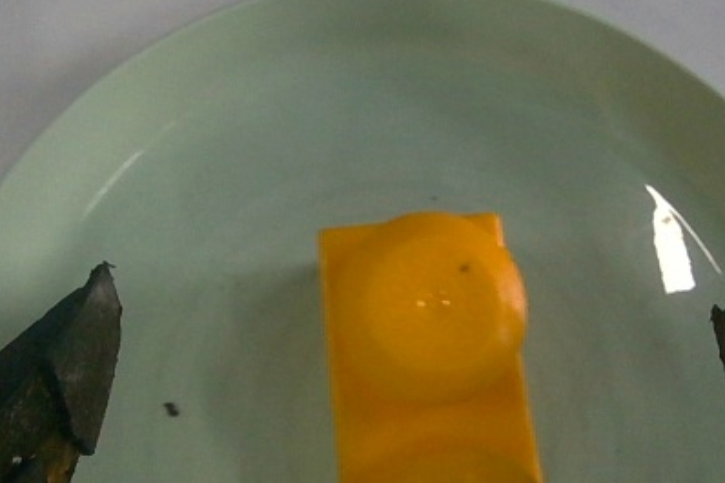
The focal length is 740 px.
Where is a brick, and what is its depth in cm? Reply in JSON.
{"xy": [434, 409], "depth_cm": 10.0}
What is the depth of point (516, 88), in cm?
16.2
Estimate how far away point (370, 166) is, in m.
0.160
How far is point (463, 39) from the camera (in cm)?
16.2
